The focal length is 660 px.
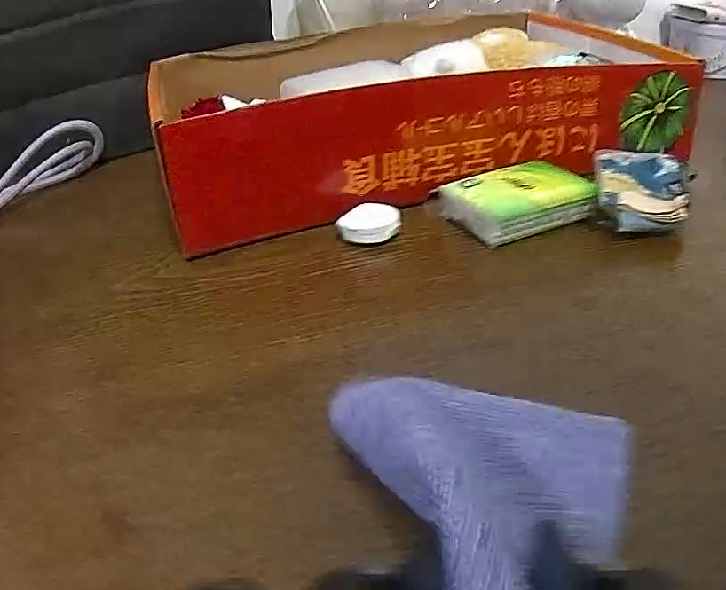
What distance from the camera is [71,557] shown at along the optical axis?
17.3 cm

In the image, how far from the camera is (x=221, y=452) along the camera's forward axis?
204 millimetres

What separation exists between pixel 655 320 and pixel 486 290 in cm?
7.0

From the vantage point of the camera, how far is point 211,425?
0.712 ft

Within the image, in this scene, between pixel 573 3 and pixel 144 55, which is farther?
pixel 573 3

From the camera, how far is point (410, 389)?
191mm

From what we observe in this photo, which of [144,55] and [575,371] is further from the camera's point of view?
[144,55]

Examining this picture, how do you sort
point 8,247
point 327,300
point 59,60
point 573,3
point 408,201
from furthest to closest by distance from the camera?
1. point 573,3
2. point 59,60
3. point 8,247
4. point 408,201
5. point 327,300

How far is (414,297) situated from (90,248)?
0.199 metres

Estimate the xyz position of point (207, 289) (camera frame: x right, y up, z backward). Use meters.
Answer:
(-0.071, 0.004, -0.296)

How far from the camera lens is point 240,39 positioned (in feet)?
1.627

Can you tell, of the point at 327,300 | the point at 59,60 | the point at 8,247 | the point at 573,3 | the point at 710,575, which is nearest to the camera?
the point at 710,575

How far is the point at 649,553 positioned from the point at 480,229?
18.4 centimetres

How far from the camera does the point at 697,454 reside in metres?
0.179

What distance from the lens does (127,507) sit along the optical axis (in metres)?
0.188

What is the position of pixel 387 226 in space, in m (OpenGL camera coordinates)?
(0.011, 0.032, -0.309)

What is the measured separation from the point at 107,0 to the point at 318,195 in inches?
11.36

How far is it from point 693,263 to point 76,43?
18.24 inches

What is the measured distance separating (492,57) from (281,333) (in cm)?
33.0

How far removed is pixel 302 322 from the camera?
0.866 ft

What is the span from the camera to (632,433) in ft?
0.625

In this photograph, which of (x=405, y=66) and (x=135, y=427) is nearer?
(x=135, y=427)

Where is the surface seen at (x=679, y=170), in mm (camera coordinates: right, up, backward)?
(164, 70, -320)
